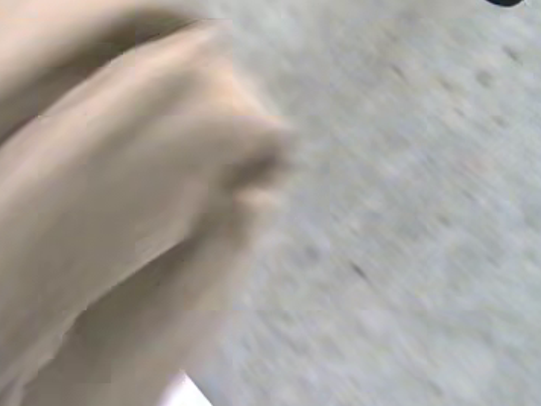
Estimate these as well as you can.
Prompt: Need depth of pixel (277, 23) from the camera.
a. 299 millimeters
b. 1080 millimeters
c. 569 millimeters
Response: c

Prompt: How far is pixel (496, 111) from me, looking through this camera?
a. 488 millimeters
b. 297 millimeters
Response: a

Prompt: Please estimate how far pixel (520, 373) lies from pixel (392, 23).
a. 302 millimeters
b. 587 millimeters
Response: a

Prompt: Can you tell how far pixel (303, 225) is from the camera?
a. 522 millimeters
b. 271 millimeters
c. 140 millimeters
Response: a

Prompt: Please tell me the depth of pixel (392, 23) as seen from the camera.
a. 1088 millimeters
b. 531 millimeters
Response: b

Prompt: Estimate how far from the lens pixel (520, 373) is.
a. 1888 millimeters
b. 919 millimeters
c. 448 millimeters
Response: c

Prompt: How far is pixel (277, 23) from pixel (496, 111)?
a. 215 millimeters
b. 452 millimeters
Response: a

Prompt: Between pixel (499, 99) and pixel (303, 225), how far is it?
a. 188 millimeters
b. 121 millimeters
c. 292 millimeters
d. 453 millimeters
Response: a

